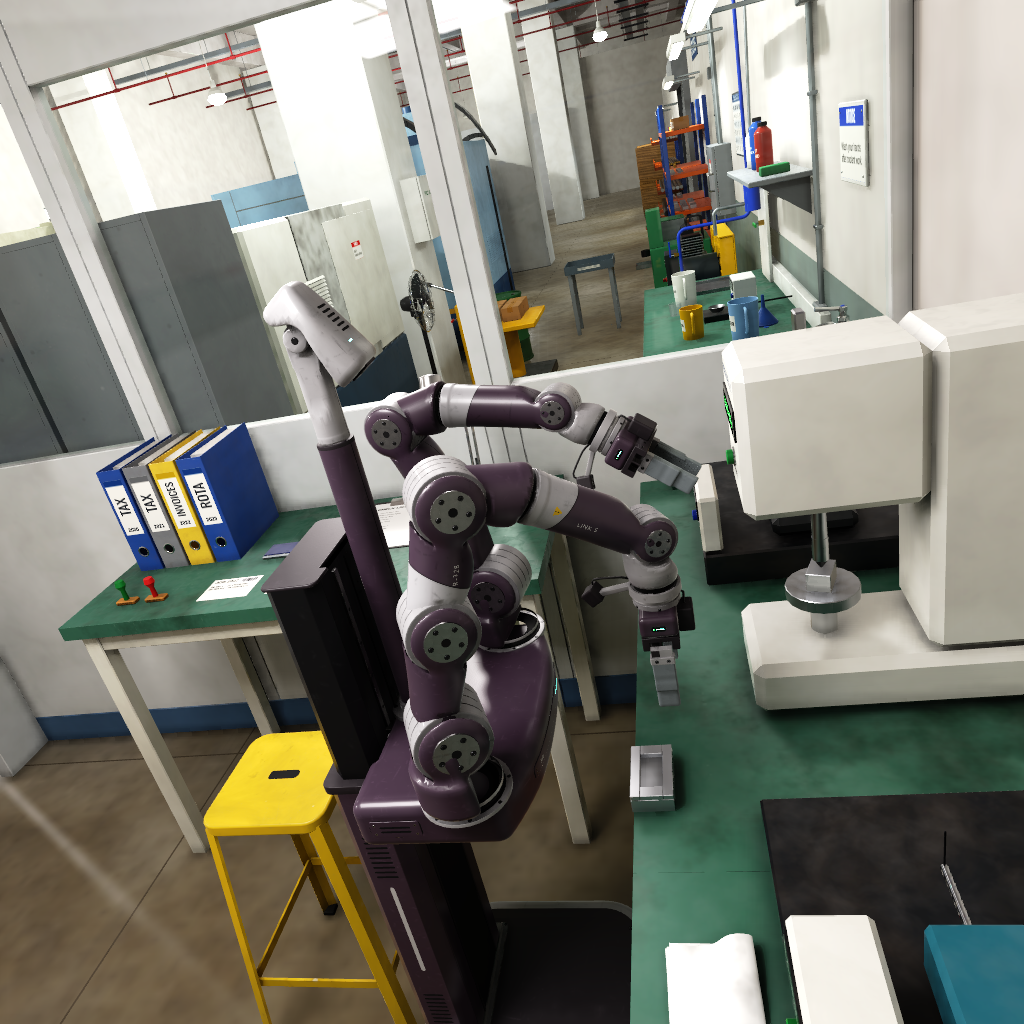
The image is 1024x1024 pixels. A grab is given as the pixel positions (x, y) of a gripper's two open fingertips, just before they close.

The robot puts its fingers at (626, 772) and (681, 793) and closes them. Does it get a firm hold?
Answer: Yes

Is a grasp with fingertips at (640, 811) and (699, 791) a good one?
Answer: No

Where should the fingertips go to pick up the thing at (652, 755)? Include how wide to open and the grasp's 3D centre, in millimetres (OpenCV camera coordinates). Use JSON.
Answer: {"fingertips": [[625, 783], [681, 780]], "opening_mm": 81, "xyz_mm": [204, 391, 1120]}

